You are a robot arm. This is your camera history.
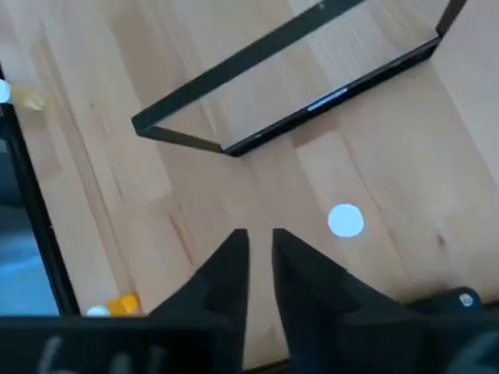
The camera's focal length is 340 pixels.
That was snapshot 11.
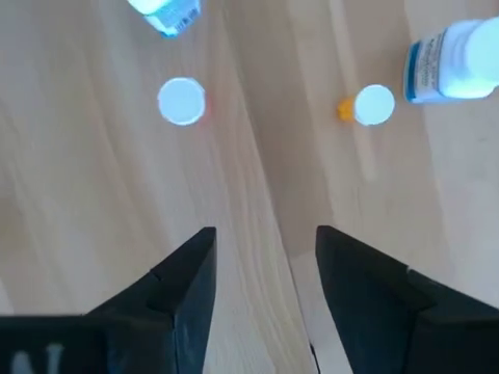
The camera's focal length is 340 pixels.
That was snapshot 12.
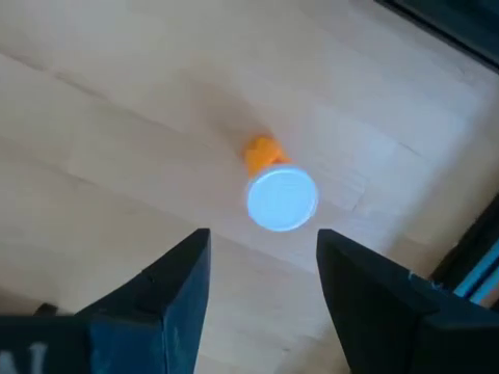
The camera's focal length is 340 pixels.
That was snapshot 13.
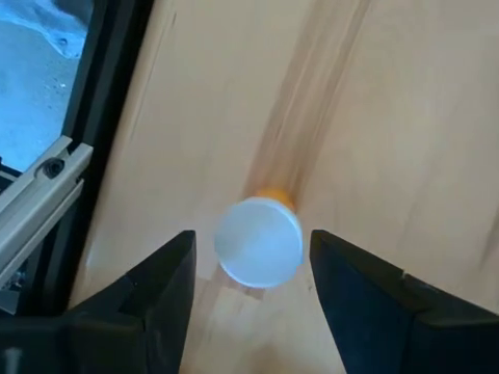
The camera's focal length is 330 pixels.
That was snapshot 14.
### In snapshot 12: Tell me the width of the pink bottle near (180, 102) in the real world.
I'd say 1.1in.

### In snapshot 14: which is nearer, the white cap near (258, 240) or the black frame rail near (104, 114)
The white cap is closest.

